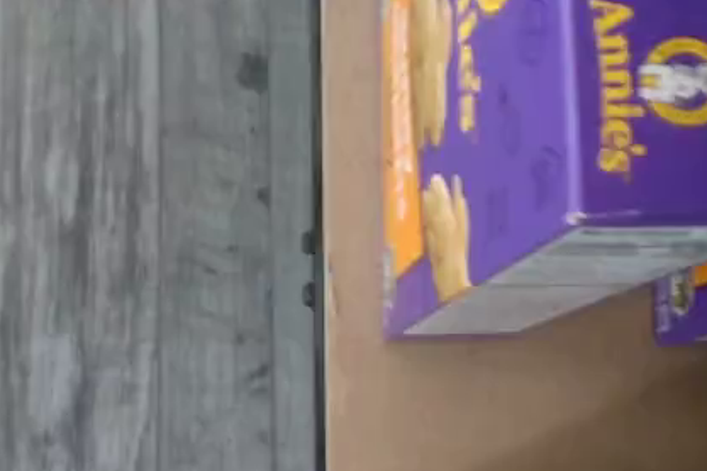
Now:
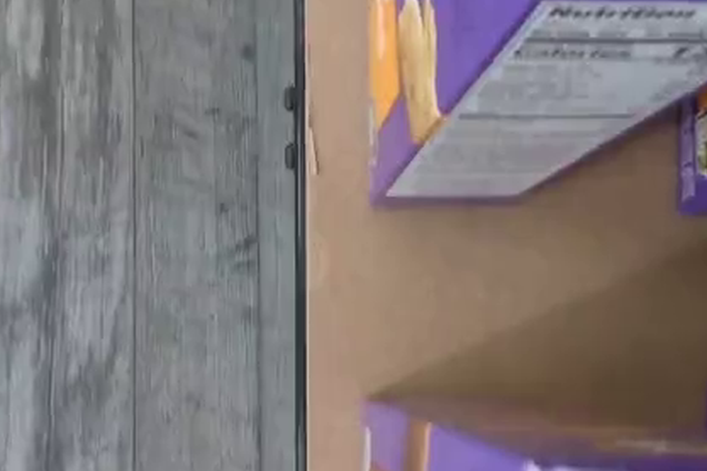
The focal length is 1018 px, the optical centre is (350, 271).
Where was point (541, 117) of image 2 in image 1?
[554, 287]
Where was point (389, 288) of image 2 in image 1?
[402, 417]
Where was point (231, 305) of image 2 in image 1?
[247, 430]
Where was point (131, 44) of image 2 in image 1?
[157, 192]
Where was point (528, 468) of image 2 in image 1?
out of view
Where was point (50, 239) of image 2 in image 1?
[81, 372]
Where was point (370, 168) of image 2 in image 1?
[385, 308]
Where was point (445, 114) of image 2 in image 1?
[474, 285]
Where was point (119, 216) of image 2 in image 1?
[145, 348]
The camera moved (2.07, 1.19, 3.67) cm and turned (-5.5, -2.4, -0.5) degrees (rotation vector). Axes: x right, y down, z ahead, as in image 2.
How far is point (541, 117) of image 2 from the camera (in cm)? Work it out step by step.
In image 1: (554, 287)
Lens distortion: small
Corrected for the turn = (554, 287) rotated by (5.5, 2.4, 0.5) degrees = (600, 191)
Parallax in y = 191 - 117 = 74 px
Pixels from centre = 191 - 271 = -80 px
Depth = (focal length × move down - pixels from centre × move ahead) / parallax = (1018 × 1.19 - (-80) × 3.67) / 74 = (1211.42 - (-293.6)) / 74 = 1505.02 / 74 = 20.3 cm
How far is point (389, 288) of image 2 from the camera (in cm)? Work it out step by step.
In image 1: (402, 417)
Lens distortion: small
Corrected for the turn = (402, 417) rotated by (5.5, 2.4, 0.5) degrees = (443, 319)
Parallax in x = 443 - 389 = 54 px
Pixels from centre = 443 - 350 = 93 px
Depth = (focal length × move right - pixels from centre × move ahead) / parallax = (1018 × 2.07 - 93 × 3.67) / 54 = (2107.26 - 341.31) / 54 = 1765.95 / 54 = 32.7 cm
